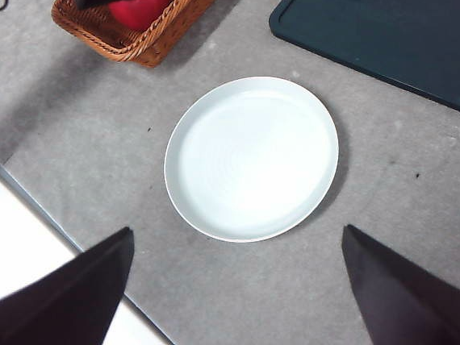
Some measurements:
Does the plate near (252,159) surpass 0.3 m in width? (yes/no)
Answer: no
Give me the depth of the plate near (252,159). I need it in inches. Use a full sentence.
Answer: Along the camera's viewing axis, the plate near (252,159) is 15.2 in out.
